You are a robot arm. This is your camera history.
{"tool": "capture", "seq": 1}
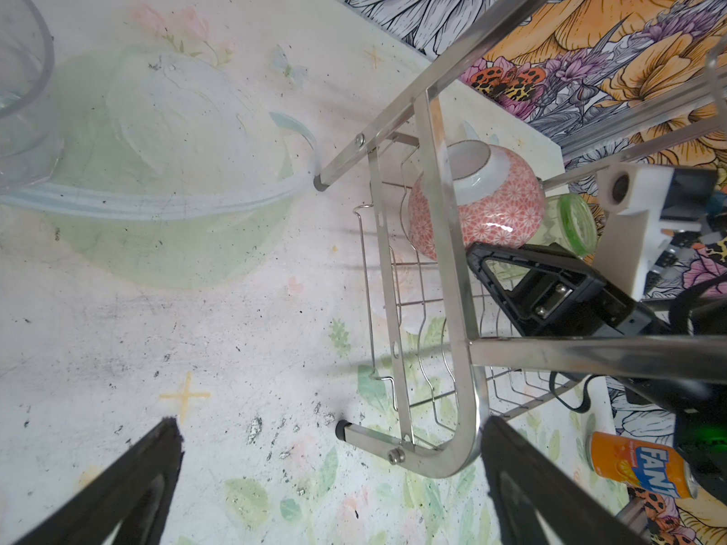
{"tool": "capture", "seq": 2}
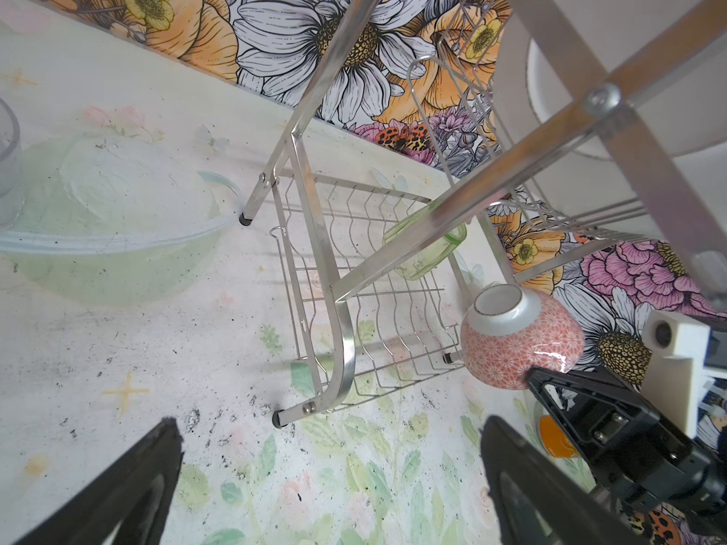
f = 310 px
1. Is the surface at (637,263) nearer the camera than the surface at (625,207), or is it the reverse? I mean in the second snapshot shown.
surface at (625,207)
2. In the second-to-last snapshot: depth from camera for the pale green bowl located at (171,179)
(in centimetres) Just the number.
22.8
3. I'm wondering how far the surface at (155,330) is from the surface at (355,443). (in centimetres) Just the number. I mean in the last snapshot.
24.7
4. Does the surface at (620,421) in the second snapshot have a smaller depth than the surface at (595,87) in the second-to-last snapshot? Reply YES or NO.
YES
